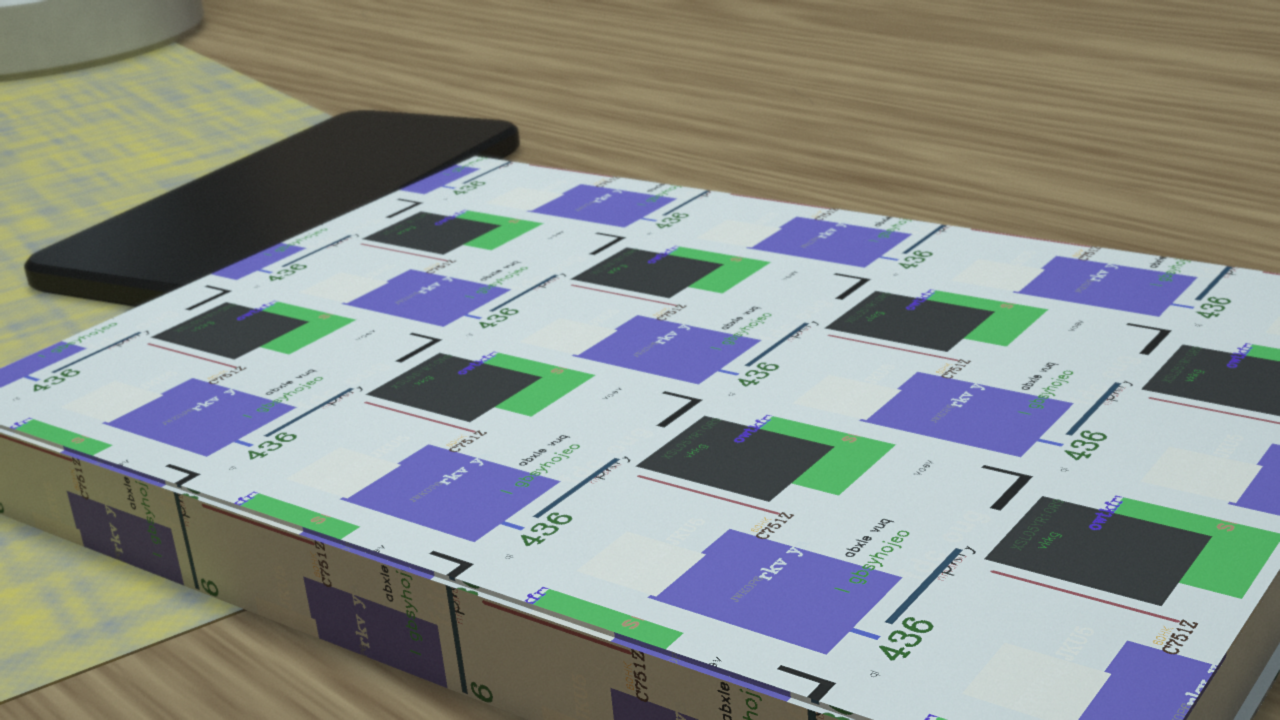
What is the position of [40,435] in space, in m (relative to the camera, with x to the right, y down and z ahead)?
(-0.114, 0.014, 0.314)

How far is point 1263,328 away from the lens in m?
0.312

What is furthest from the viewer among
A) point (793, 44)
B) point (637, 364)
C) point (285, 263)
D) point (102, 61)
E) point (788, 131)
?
point (102, 61)

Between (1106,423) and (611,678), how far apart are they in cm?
10.0

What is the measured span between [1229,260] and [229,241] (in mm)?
259

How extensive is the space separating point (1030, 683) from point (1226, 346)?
0.114 meters

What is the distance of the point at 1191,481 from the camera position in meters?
0.262

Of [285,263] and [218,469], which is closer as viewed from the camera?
[218,469]

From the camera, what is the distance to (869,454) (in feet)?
0.917

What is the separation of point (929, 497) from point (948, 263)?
10.2 centimetres

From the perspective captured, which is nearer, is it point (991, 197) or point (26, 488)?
point (26, 488)

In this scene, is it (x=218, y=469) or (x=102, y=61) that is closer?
(x=218, y=469)

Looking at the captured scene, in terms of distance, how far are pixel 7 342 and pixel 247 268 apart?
7.5 centimetres

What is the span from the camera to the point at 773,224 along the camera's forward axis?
15.20 inches

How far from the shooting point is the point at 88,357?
347 mm

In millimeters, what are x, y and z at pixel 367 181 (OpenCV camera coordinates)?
(-80, -53, 487)

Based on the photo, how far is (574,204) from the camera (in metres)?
0.411

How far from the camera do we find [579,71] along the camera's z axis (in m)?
0.619

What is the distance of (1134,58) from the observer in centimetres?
57.1

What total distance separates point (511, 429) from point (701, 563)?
2.38 inches

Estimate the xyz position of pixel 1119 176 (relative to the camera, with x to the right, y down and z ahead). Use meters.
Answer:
(0.134, -0.051, 0.462)

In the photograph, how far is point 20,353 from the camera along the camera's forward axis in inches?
16.14

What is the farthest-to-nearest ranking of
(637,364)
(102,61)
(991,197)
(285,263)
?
(102,61) → (991,197) → (285,263) → (637,364)
